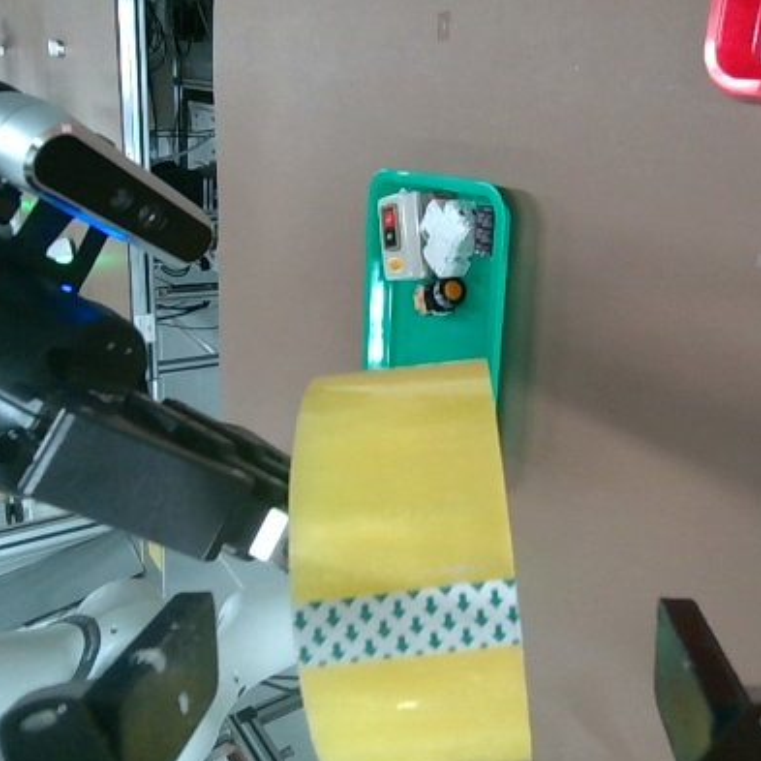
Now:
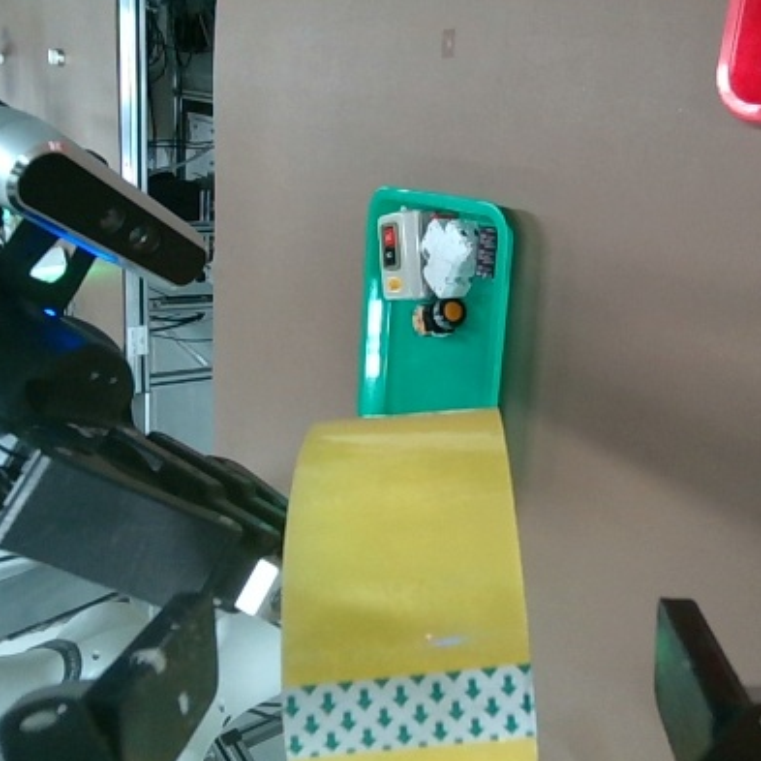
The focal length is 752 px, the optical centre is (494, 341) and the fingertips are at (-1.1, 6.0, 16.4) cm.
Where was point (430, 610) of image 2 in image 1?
[423, 534]
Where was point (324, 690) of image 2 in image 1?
[329, 605]
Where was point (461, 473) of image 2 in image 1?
[453, 416]
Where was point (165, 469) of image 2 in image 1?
[180, 429]
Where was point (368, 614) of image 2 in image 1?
[364, 539]
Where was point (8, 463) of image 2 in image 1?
[35, 426]
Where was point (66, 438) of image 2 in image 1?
[88, 401]
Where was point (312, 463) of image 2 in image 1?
[314, 410]
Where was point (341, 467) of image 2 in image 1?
[341, 413]
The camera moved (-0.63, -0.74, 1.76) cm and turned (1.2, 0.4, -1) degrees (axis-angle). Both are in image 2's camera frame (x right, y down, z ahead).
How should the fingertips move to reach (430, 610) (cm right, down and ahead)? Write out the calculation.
Same point in image 1: (423, 534)
Lens distortion: small
Without the rotation = (423, 534) rotated by (-1.2, -0.4, 1) degrees = (414, 550)
Shift in y = 550 - 610 = -60 px
Pixels from centre = 550 - 341 = 209 px
Depth = (focal length * move down - pixels from centre * move ahead) / shift = (752 * (-0.74) - 209 * 1.76) / (-60) = (-556.48 - 367.84) / (-60) = -924.32 / (-60) = 15.4 cm
Right of the camera = (x - centre x) * depth / focal length = (430 - 494) * 15.4 / 752 = -1.3 cm
Down from the camera = (y - centre y) * depth / focal length = (610 - 341) * 15.4 / 752 = 5.5 cm
From the fingertips = (right, down, depth) - fingertips = (-1.3, 5.5, 15.4) - (-1.1, 6.0, 16.4) = (-0.2, -0.5, -1.0) cm
Between the fingers? yes
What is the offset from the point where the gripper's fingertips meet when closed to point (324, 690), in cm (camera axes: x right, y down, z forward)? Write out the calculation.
Same point in image 1: (329, 605)
Lens distortion: small
Without the rotation = (329, 605) rotated by (-1.2, -0.4, 1) degrees = (317, 620)
Shift in y = 620 - 690 = -70 px
Pixels from centre = 620 - 341 = 279 px
Depth = (focal length * move down - pixels from centre * move ahead) / shift = (752 * (-0.74) - 279 * 1.76) / (-70) = (-556.48 - 491.04) / (-70) = -1047.52 / (-70) = 15.0 cm
Right of the camera = (x - centre x) * depth / focal length = (324 - 494) * 15.0 / 752 = -3.4 cm
Down from the camera = (y - centre y) * depth / focal length = (690 - 341) * 15.0 / 752 = 7.0 cm
From the fingertips = (right, down, depth) - fingertips = (-3.4, 7.0, 15.0) - (-1.1, 6.0, 16.4) = (-2.3, 1.0, -1.4) cm
Between the fingers? maybe
